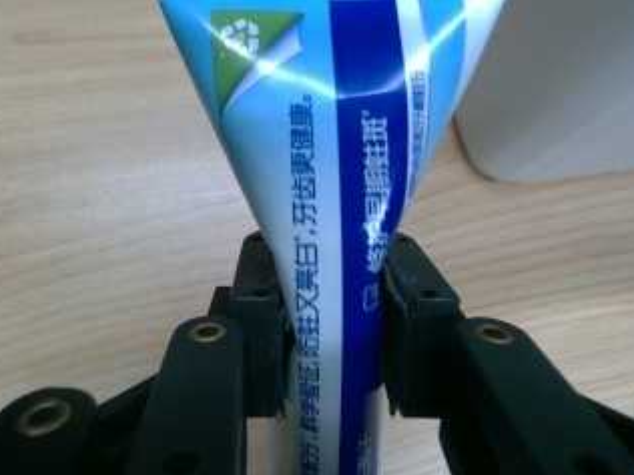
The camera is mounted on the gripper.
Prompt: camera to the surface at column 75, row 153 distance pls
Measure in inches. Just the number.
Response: 7.2

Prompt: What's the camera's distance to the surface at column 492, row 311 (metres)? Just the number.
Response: 0.188

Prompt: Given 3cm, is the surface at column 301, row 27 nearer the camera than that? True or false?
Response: false

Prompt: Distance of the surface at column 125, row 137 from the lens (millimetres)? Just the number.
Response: 188

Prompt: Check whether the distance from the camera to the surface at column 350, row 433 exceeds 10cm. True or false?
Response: false

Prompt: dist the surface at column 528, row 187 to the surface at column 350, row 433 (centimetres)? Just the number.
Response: 16.4

